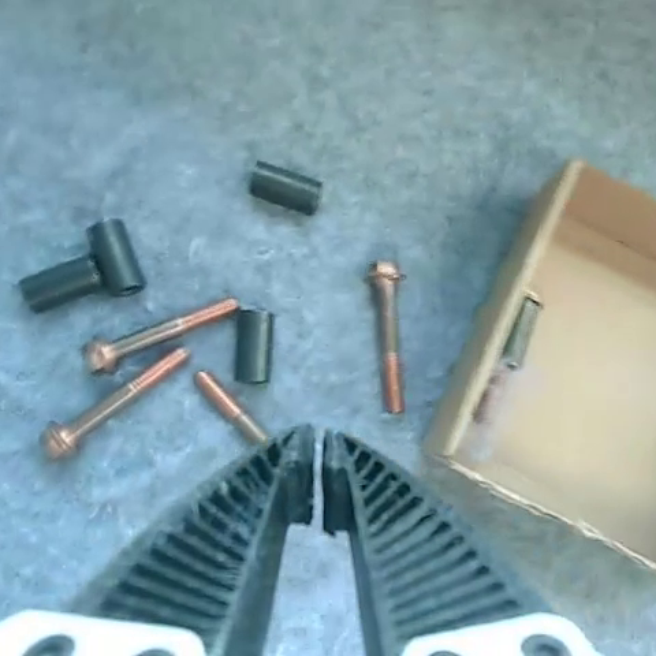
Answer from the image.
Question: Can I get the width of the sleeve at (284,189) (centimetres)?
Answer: About 1.8 centimetres, judging by the image.

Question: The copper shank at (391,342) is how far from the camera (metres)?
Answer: It's roughly 0.305 metres from the lens.

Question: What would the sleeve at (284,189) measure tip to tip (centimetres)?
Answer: around 3.5 centimetres

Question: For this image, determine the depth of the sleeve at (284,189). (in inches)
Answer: 12.0 inches, roughly.

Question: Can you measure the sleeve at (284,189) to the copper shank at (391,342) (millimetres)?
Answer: Roughly 92 millimetres.

